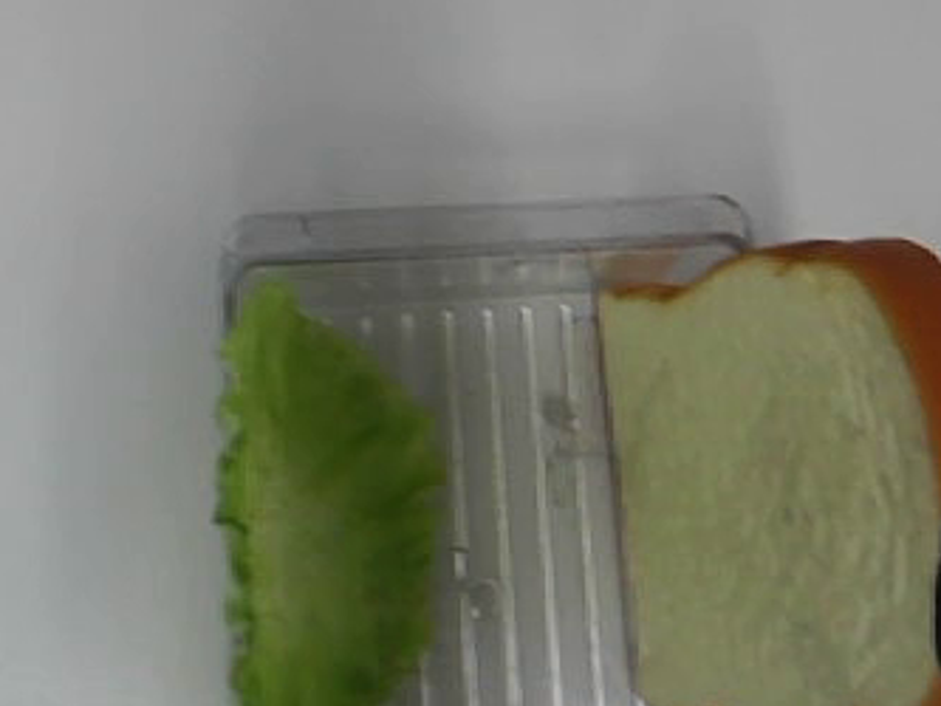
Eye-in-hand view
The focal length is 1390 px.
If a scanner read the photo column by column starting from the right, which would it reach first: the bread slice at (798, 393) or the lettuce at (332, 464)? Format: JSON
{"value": "the bread slice"}
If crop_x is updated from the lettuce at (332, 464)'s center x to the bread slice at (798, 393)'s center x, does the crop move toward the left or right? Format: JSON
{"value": "right"}
